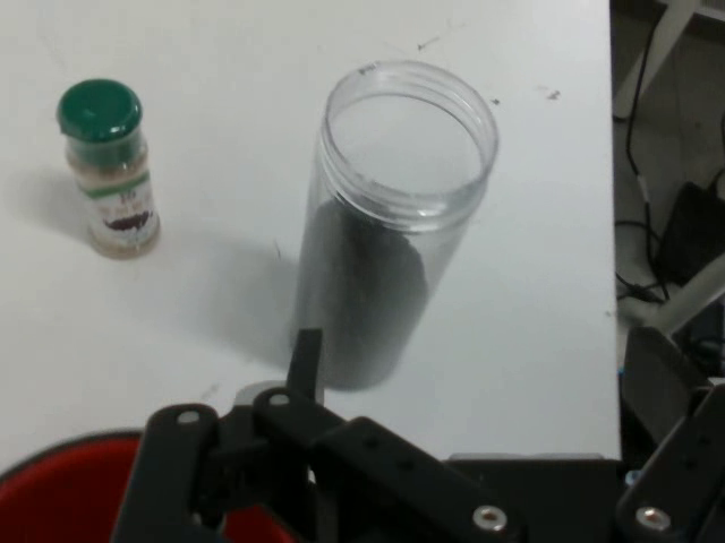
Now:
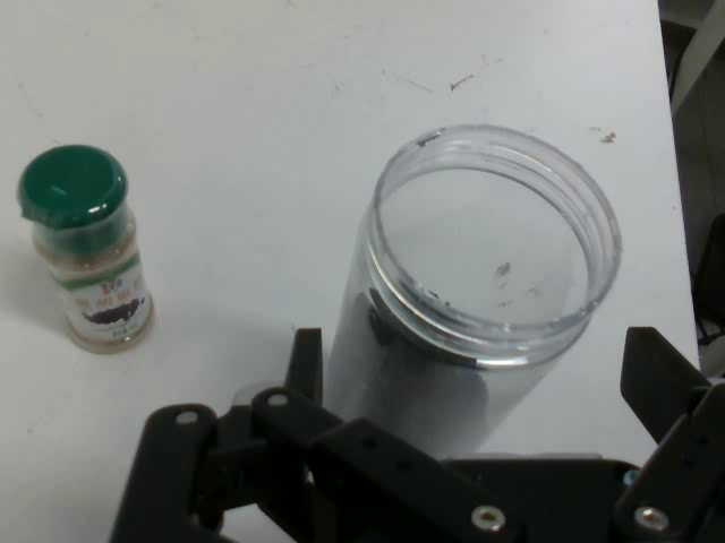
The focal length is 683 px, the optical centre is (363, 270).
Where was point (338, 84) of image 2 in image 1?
[319, 42]
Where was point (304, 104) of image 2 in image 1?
[289, 59]
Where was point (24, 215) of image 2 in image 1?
[62, 132]
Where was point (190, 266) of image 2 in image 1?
[190, 192]
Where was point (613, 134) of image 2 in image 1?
[558, 92]
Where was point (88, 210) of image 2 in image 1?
[111, 130]
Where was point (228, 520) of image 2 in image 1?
[219, 388]
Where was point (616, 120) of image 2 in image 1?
[560, 80]
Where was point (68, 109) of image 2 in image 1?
[85, 58]
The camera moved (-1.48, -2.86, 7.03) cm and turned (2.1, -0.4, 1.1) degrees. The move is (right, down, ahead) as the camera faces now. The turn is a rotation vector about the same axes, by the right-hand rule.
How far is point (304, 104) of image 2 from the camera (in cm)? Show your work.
Same point in image 1: (289, 59)
Lens distortion: small
With the camera's turn undone = (289, 59) rotated by (-2.1, 0.4, -1.1) degrees = (291, 88)
Disparity in y = 88 - 104 = -16 px
Pixels from centre = 88 - 270 = -182 px
Depth = (focal length × move down - pixels from centre × move ahead) / disparity = (683 × (-2.86) - (-182) × 7.03) / (-16) = (-1953.38 - (-1279.46)) / (-16) = -673.92 / (-16) = 42.1 cm
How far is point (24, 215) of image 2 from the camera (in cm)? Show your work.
Same point in image 1: (62, 132)
Lens distortion: small
With the camera's turn undone = (62, 132) rotated by (-2.1, 0.4, -1.1) degrees = (67, 164)
Disparity in y = 164 - 215 = -51 px
Pixels from centre = 164 - 270 = -106 px
Depth = (focal length × move down - pixels from centre × move ahead) / disparity = (683 × (-2.86) - (-106) × 7.03) / (-51) = (-1953.38 - (-745.18)) / (-51) = -1208.2 / (-51) = 23.7 cm
